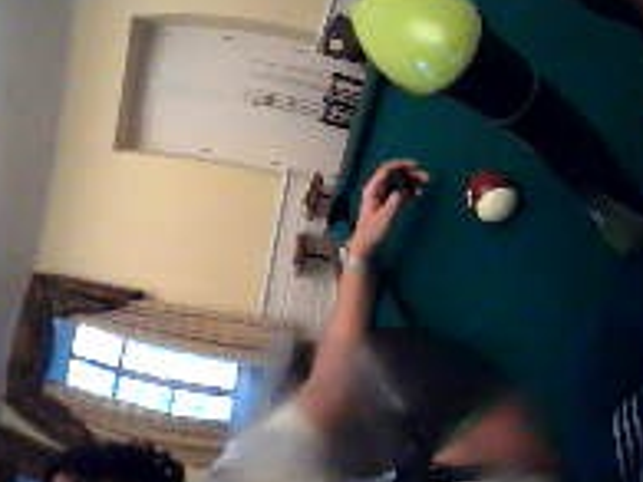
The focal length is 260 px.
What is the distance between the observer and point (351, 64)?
2450 millimetres

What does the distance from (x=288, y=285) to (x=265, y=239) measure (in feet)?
1.736

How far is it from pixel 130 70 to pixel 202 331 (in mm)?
2896

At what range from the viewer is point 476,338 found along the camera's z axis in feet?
0.813

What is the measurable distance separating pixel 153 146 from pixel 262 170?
1.337 meters

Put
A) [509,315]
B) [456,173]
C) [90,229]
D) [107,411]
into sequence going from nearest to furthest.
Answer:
[509,315] → [456,173] → [107,411] → [90,229]

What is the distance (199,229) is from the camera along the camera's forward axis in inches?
96.24

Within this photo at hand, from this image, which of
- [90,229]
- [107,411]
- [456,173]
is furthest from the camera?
[90,229]

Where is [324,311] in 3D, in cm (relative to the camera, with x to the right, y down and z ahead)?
(3.8, 74.0, 260.5)

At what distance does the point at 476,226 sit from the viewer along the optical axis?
280 millimetres

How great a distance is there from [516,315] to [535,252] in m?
0.063

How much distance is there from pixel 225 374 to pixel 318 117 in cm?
305.7

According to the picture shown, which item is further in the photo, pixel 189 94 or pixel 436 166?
pixel 189 94

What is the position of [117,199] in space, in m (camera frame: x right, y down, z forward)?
(-2.196, -0.478, 2.267)

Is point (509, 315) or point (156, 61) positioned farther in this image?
point (156, 61)

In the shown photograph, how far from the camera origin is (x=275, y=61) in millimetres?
2384

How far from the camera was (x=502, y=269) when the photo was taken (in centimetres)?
23.1

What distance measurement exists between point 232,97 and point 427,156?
274.2 cm

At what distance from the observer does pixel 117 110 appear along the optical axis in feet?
7.055

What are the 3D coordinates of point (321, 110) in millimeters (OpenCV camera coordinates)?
(5, -1425, 2622)

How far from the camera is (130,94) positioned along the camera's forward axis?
2185mm

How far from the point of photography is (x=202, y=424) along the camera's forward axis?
73.03 inches
